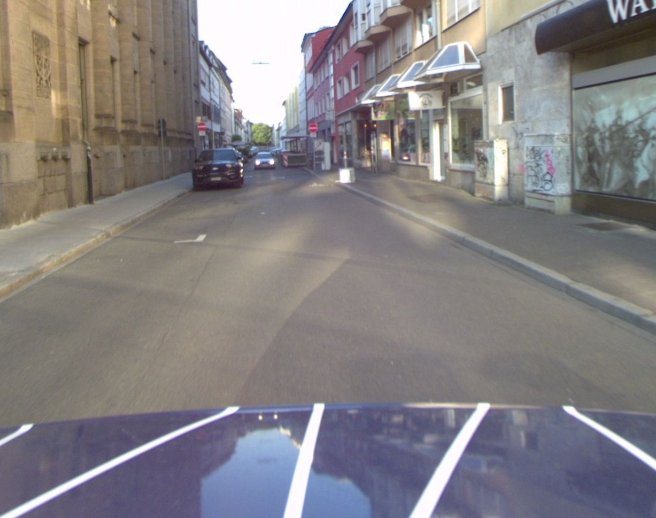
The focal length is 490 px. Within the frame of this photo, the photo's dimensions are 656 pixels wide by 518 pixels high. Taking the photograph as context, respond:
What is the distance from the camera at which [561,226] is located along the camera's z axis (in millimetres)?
8904

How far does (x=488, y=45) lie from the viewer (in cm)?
1167

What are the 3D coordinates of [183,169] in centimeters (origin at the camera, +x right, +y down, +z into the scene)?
(-933, -584, 3081)

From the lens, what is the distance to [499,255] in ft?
24.0

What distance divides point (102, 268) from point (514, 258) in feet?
20.0

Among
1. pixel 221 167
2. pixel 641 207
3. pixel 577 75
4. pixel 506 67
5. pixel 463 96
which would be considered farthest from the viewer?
pixel 221 167

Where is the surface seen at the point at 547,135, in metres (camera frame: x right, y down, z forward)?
(4.53, -2.56, 9.81)

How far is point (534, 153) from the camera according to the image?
9.73 meters

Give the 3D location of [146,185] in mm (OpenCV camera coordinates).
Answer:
(-8244, -3381, 21800)

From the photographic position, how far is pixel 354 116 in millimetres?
30966

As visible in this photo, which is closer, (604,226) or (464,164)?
(604,226)

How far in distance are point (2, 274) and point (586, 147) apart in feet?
31.9

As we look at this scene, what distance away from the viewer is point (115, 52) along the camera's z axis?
60.9 ft

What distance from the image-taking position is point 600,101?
8.12 meters

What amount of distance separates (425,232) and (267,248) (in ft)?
10.6

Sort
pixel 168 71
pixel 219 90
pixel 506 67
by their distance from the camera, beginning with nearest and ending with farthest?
pixel 506 67 < pixel 168 71 < pixel 219 90

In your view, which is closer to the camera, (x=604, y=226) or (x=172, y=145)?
(x=604, y=226)

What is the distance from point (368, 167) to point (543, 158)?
70.0 ft

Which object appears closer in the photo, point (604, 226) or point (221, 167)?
point (604, 226)

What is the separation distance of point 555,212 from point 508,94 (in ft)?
11.7

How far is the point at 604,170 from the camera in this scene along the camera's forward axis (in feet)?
27.3

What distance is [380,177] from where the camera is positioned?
21.8 m

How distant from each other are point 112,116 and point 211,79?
3898 cm
